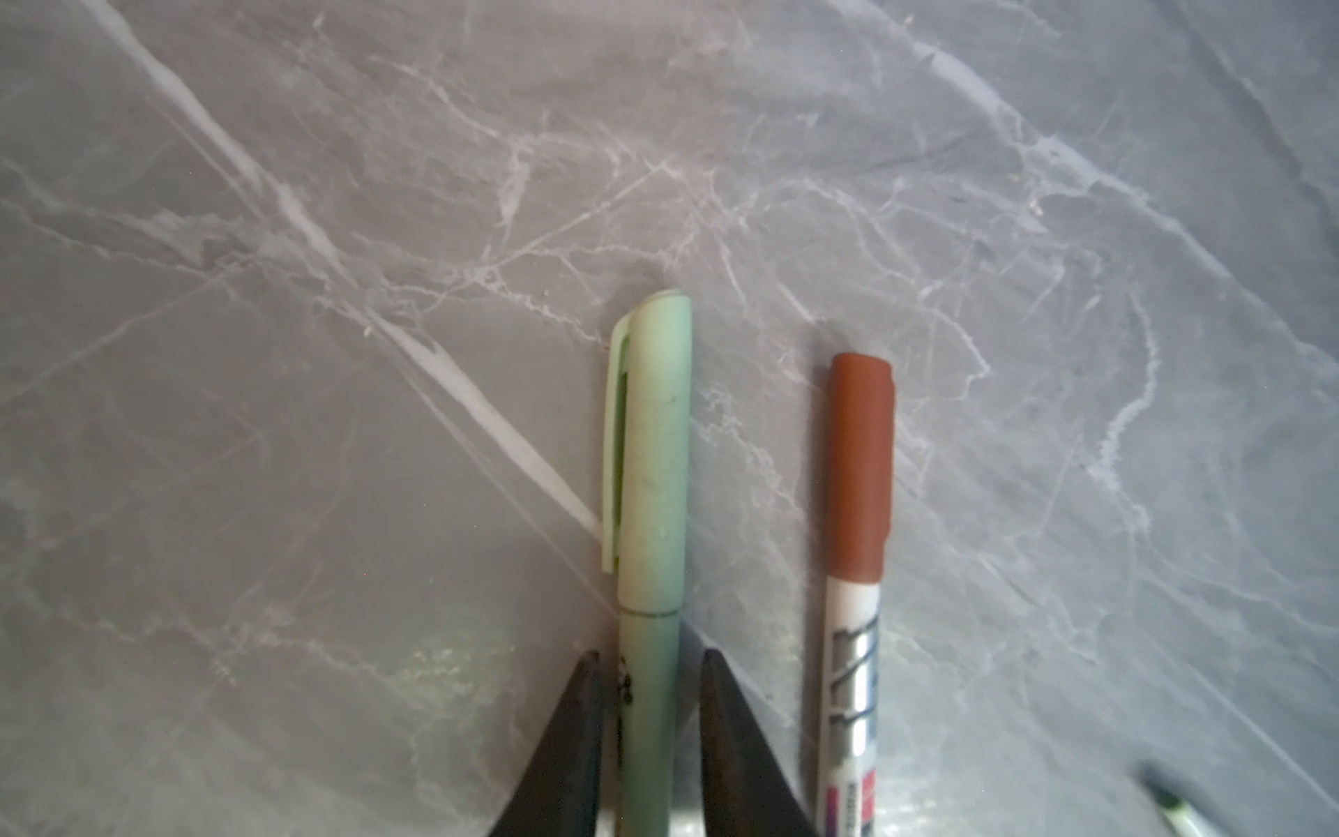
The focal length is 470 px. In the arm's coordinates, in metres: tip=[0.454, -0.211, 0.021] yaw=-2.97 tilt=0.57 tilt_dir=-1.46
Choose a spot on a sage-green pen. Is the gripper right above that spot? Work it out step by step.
Sage-green pen: pixel (646, 725)
Where the gripper would land: (655, 676)
Gap right in the image ≈ -0.002 m
Gap up in the image ≈ -0.005 m
Image right, in the arm's axes = (cos(yaw), sin(yaw)) = (cos(-2.97), sin(-2.97)) = (-0.985, -0.171)
Image up, in the arm's axes = (-sin(yaw), cos(yaw)) = (0.171, -0.985)
Move = gap right · image right + gap up · image up = -0.002 · (-0.985, -0.171) + (-0.005) · (0.171, -0.985) = (0.001, 0.005) m
Target = tip + move = (0.454, -0.211) + (0.001, 0.005) = (0.455, -0.206) m
Length of the move = √(0.001² + 0.005²) = 0.005 m
Lined up (within 0.02 m)? 0.005 < 0.02, so yes
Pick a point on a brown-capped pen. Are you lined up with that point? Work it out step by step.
Brown-capped pen: pixel (858, 472)
Where the gripper would land: (655, 676)
Gap right in the image ≈ 0.039 m
Gap up in the image ≈ 0.039 m
Image right, in the arm's axes = (cos(yaw), sin(yaw)) = (cos(-2.97), sin(-2.97)) = (-0.985, -0.171)
Image up, in the arm's axes = (-sin(yaw), cos(yaw)) = (0.171, -0.985)
Move = gap right · image right + gap up · image up = 0.039 · (-0.985, -0.171) + 0.039 · (0.171, -0.985) = (-0.032, -0.045) m
Target = tip + move = (0.454, -0.211) + (-0.032, -0.045) = (0.422, -0.256) m
Length of the move = √((-0.032)² + (-0.045)²) = 0.055 m
Lined up (within 0.02 m)? 0.055 ≥ 0.02, so no
